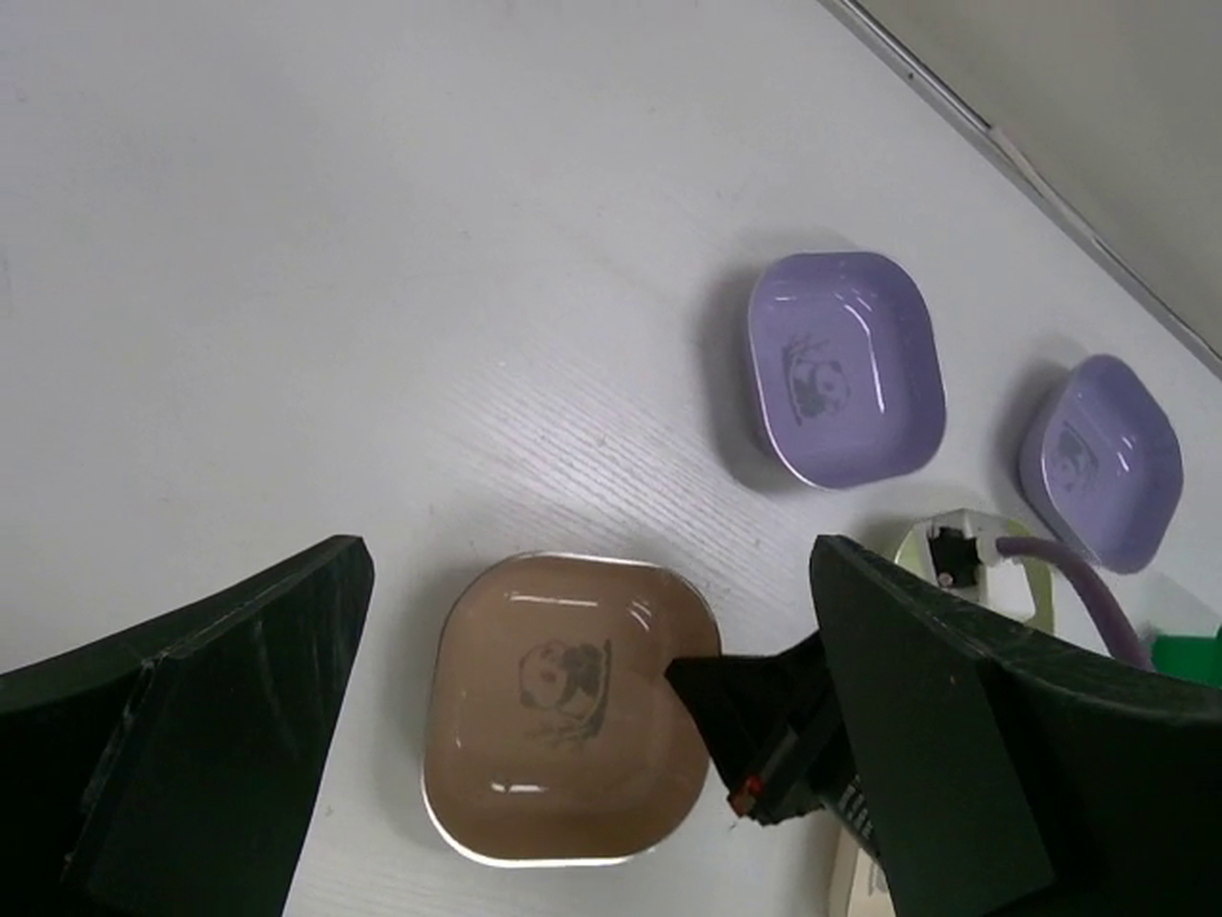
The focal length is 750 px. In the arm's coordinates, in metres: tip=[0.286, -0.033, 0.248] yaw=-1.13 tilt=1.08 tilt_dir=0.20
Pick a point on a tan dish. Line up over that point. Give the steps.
Tan dish: at (566, 759)
Going straight down, the gripper lands at: (408, 566)
Error right in the picture ≈ 0.083 m
Error up in the picture ≈ -0.099 m
Picture right, in the arm's axes = (cos(yaw), sin(yaw)) = (cos(-1.13), sin(-1.13)) = (0.427, -0.904)
Picture up, in the arm's axes = (-sin(yaw), cos(yaw)) = (0.904, 0.427)
Move = error right * picture right + error up * picture up = 0.083 * (0.427, -0.904) + (-0.099) * (0.904, 0.427) = (-0.054, -0.117) m
Target = tip + move = (0.286, -0.033) + (-0.054, -0.117) = (0.232, -0.150) m
Length of the move = sqrt((-0.054)^2 + (-0.117)^2) = 0.129 m
Lined up to begin with (within 0.02 m)? 0.129 >= 0.02, so no
